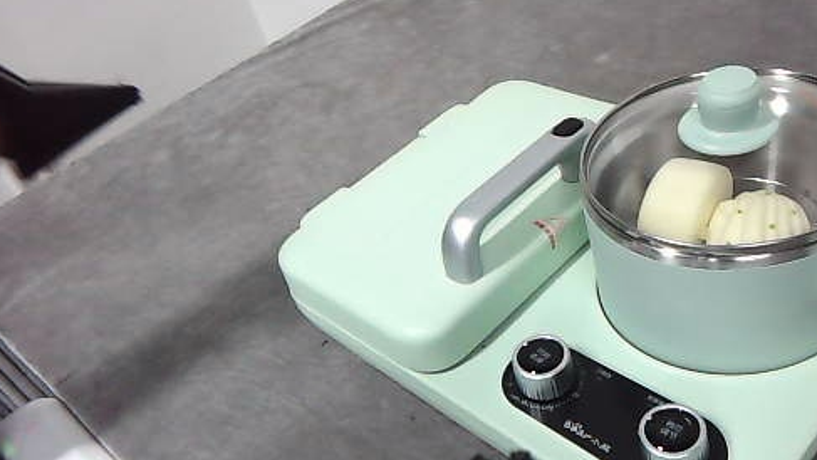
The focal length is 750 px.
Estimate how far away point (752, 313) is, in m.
0.375
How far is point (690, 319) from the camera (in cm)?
38.9
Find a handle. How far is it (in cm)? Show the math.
Pixel: (562, 141)
Edge pixels: (445, 265), (588, 121)
Span in pixels = sqrt((588 - 445)^2 + (265 - 121)^2) = 203 px
True span ≈ 13.2 cm
Distance = focal length * true span / span in pixels = 750 * 13.2 / 203 = 48.8 cm
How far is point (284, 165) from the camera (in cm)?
76.1
